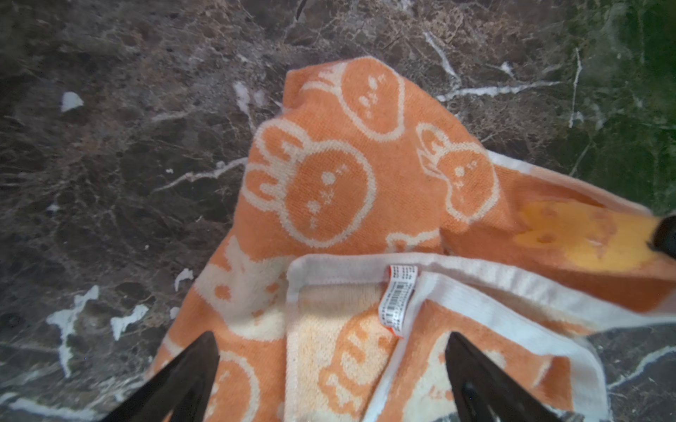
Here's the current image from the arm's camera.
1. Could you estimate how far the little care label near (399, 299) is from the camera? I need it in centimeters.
Roughly 12.3 cm.
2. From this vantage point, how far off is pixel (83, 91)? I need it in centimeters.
Roughly 12.3 cm.
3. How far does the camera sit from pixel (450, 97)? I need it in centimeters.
Roughly 15.9 cm.
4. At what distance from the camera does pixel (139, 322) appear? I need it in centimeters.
Roughly 12.9 cm.
